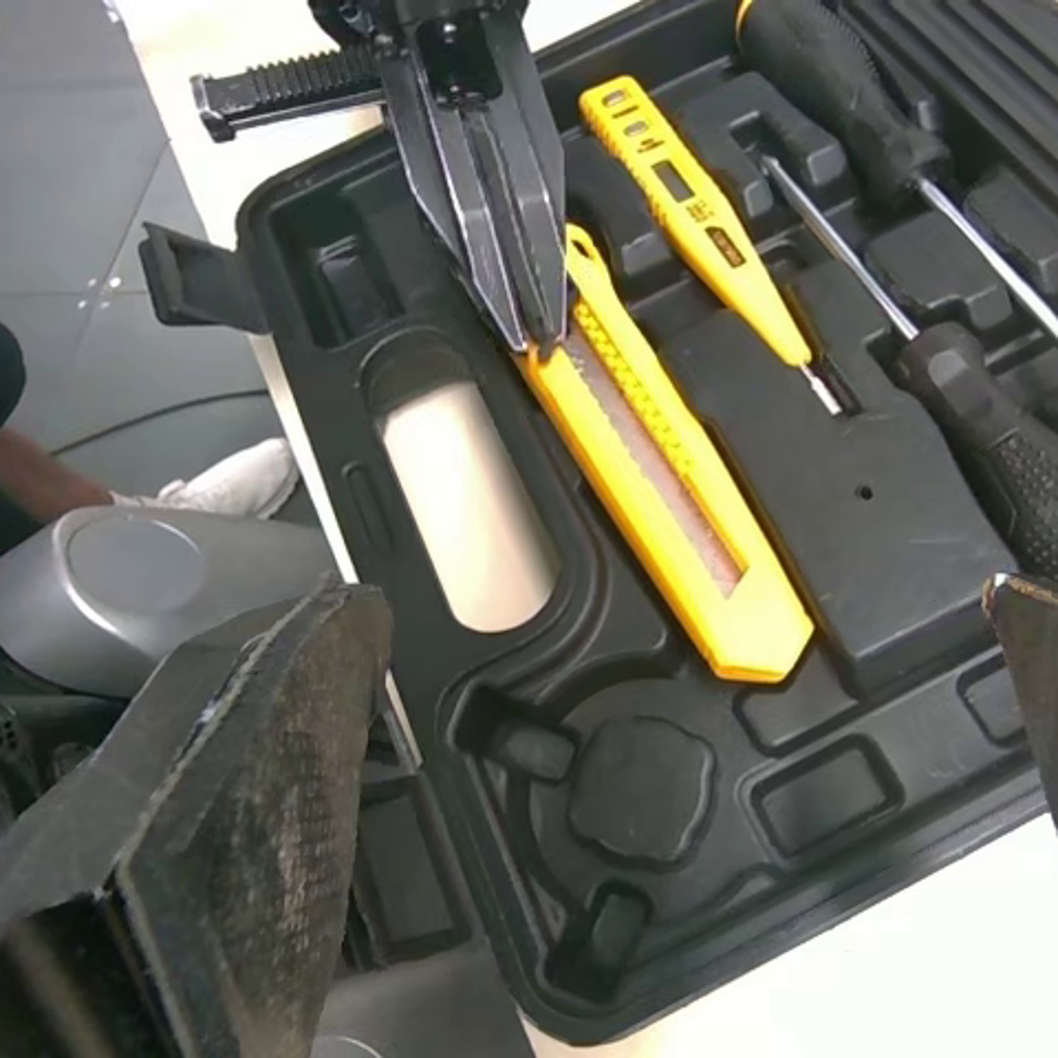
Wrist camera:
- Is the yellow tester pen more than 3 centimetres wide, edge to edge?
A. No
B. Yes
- A
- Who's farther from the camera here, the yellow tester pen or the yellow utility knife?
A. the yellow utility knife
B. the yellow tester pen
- B
